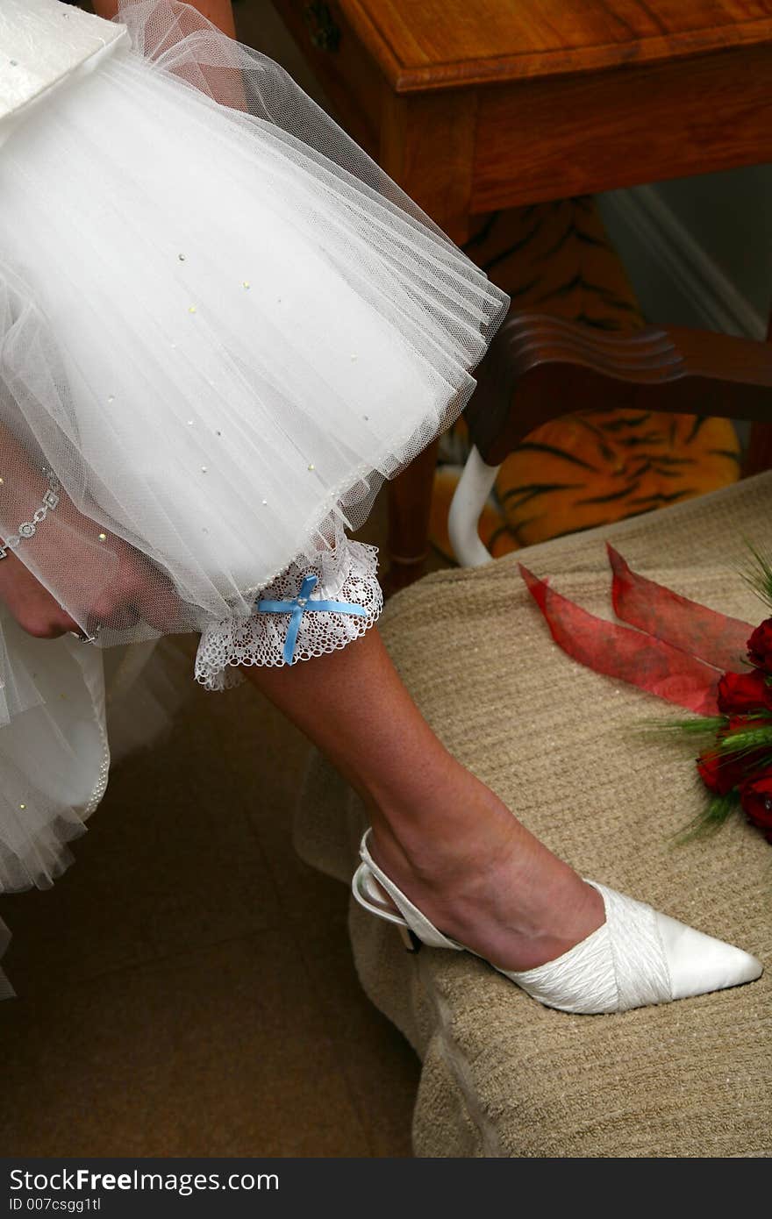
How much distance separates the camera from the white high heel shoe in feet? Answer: 4.0 feet
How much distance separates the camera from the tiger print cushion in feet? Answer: 6.2 feet
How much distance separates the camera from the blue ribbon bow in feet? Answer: 3.7 feet
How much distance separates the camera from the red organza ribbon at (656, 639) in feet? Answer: 4.4 feet
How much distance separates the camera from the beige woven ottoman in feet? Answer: 4.2 feet
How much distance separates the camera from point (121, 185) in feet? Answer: 3.6 feet
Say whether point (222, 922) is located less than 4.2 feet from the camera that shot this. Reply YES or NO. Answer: NO
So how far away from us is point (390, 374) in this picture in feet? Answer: 3.7 feet
